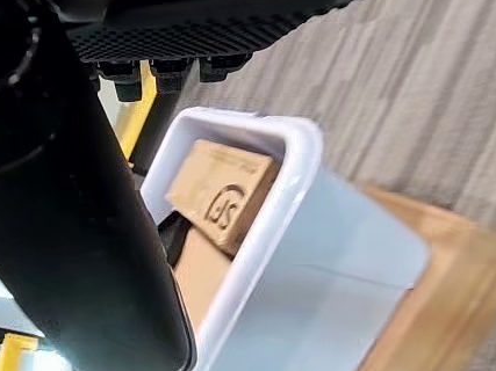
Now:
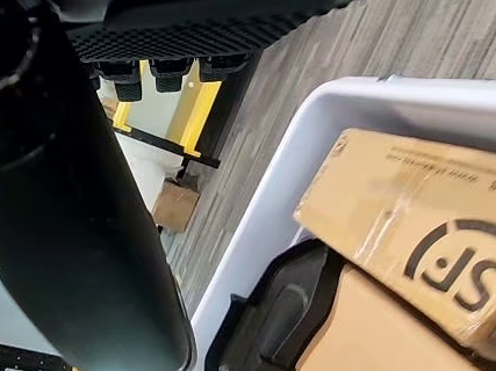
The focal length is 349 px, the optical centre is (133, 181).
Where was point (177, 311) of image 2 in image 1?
on the gripper
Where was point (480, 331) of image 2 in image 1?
[226, 239]
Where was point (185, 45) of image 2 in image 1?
on the gripper
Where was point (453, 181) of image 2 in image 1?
[228, 166]
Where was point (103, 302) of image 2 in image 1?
on the gripper
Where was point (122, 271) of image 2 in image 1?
on the gripper
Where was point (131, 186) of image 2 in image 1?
on the gripper
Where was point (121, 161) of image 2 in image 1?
on the gripper
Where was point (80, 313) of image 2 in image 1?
on the gripper
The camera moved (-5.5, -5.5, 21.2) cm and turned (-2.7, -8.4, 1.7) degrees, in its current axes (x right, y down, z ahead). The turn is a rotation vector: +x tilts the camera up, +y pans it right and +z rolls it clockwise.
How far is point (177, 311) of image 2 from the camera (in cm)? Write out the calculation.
Match in image 1: it moves with the camera, so can't triangulate
Depth ≈ 8.0 cm
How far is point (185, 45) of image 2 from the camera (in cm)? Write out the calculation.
Match in image 1: it moves with the camera, so can't triangulate
Depth ≈ 6.8 cm
